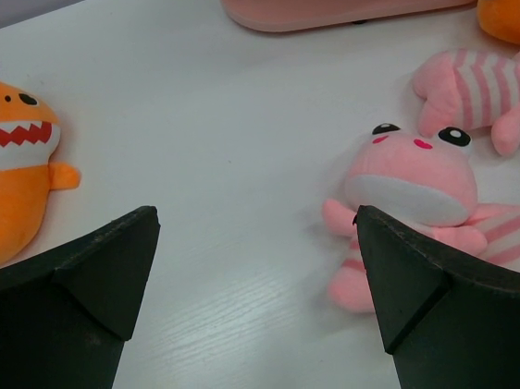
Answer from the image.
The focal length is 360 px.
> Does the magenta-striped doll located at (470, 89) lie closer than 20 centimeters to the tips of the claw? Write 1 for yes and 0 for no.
0
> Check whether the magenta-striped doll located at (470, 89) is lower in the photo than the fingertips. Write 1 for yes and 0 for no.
0
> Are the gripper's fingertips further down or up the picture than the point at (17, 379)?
up
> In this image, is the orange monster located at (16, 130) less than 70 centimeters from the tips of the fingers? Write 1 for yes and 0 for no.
1
